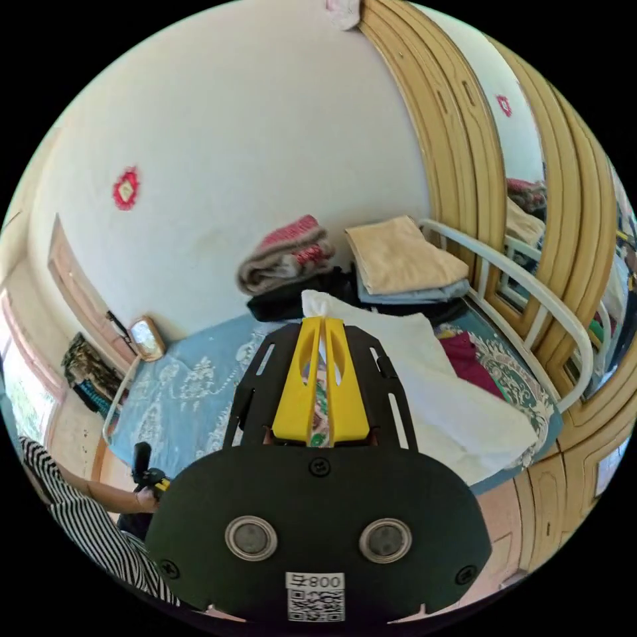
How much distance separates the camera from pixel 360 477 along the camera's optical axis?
4.2 cm

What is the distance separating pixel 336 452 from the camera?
49 millimetres

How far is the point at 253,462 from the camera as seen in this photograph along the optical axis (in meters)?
0.04

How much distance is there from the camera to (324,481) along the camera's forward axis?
0.136ft

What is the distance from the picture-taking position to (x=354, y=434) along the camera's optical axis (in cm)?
5.9

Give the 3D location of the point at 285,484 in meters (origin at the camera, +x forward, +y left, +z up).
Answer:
(0.040, 0.010, -0.044)

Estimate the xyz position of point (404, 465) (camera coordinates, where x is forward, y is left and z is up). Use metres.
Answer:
(0.044, -0.025, -0.042)

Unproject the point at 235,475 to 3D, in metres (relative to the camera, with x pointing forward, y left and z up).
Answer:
(0.040, 0.025, -0.043)

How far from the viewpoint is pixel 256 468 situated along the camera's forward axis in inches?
1.70

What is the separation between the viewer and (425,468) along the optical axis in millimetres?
42

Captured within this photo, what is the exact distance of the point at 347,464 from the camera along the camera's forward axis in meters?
0.04

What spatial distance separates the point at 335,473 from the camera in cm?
4.3
